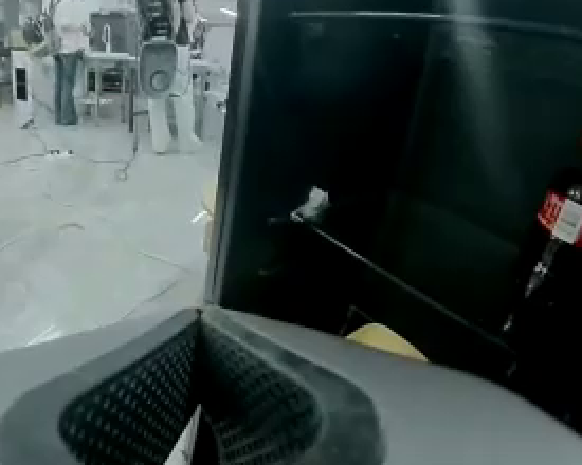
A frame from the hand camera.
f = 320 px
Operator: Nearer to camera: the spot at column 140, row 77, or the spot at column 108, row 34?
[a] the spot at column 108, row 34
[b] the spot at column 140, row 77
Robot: [b]
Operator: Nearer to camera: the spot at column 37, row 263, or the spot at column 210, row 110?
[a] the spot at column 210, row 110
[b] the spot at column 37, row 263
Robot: [b]
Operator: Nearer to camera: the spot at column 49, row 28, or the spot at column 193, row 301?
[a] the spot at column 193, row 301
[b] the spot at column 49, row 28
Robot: [a]
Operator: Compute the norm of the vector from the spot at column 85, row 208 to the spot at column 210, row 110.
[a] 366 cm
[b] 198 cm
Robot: [b]
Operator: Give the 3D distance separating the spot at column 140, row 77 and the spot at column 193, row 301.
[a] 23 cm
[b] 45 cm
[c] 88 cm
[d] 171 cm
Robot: [d]
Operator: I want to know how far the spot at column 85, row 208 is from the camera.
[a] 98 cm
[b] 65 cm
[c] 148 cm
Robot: [c]
